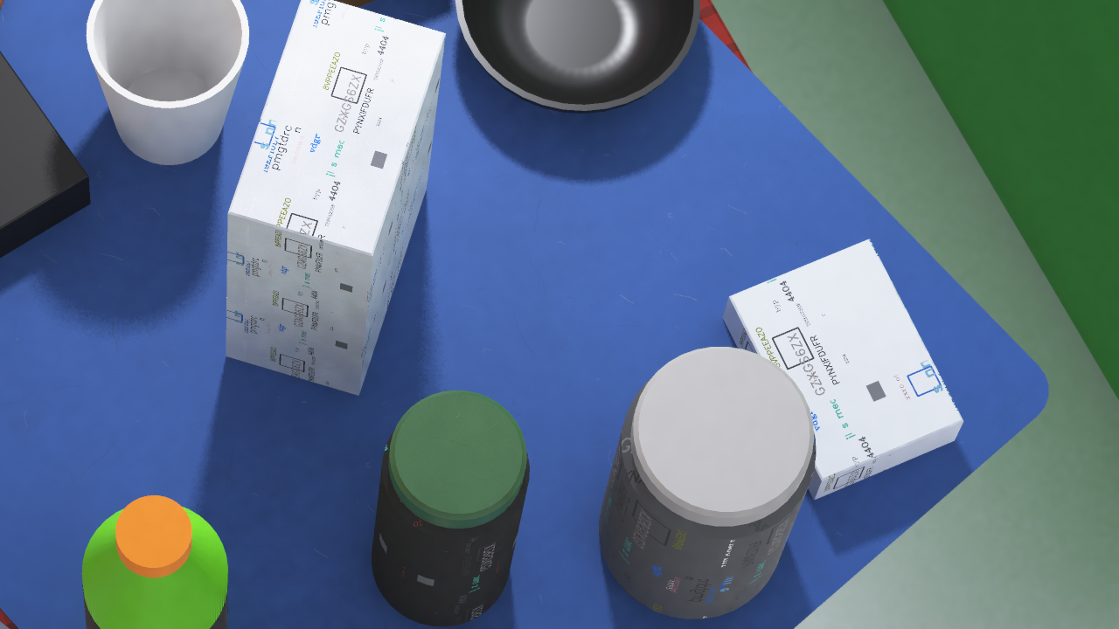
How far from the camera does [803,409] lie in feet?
5.93

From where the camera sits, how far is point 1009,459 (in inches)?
104.46

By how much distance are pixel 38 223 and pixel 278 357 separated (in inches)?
4.86

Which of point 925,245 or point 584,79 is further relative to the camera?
point 925,245

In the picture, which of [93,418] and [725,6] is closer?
[93,418]

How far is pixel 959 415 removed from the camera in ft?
6.33

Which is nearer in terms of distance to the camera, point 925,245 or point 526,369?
point 526,369

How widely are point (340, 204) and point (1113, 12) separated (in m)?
0.75

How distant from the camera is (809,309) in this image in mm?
1943

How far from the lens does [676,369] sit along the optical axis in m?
1.81

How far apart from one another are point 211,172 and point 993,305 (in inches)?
32.67

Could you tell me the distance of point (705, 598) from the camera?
6.178 feet

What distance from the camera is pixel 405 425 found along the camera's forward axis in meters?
1.78

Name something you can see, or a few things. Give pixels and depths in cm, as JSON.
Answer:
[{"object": "jar", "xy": [449, 508], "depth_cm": 177.1}]

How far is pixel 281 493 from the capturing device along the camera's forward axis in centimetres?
192.3

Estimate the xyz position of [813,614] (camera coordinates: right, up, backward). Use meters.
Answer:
(0.150, -0.177, -2.609)

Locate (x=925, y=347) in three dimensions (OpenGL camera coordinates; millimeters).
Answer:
(161, -14, -1941)

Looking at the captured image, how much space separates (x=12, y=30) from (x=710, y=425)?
40.1cm
